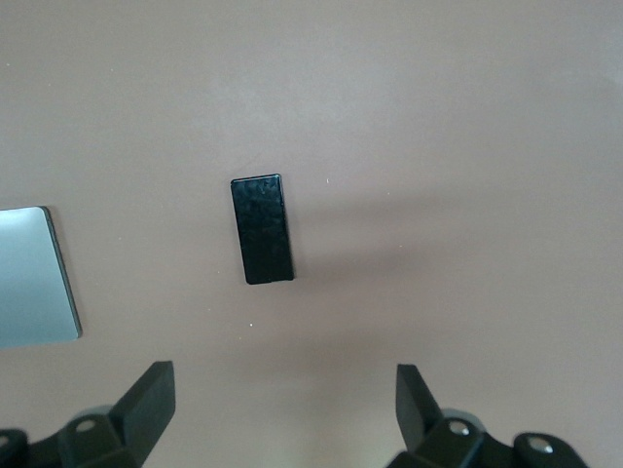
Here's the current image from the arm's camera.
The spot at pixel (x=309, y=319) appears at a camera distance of 0.586 m.
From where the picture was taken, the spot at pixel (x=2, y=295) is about 0.573 m away.
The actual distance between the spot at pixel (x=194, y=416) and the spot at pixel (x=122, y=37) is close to 0.584 m.
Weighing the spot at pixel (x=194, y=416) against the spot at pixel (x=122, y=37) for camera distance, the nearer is the spot at pixel (x=122, y=37).
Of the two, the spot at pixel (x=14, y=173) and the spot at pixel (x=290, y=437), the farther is the spot at pixel (x=290, y=437).
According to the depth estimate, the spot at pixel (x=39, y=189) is 0.545 m from the camera.
